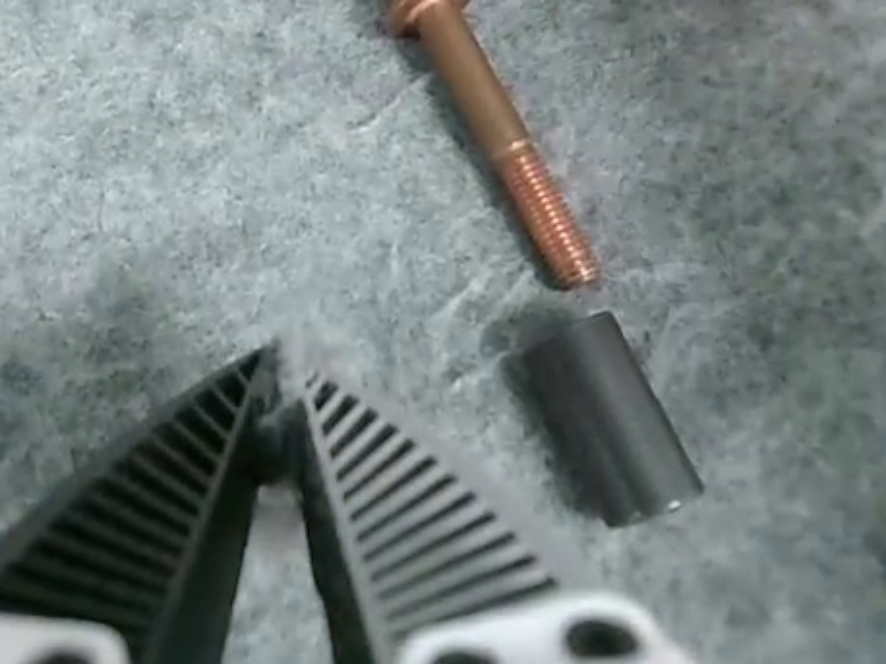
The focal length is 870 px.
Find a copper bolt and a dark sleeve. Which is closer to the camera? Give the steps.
Copper bolt: pixel (490, 119), depth ≈ 17.1 cm
Dark sleeve: pixel (610, 421), depth ≈ 14.7 cm
Compare the depths: 14.7 < 17.1
Closer: dark sleeve
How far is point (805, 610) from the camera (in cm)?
14.5
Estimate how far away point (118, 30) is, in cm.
19.5
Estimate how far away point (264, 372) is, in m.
0.123
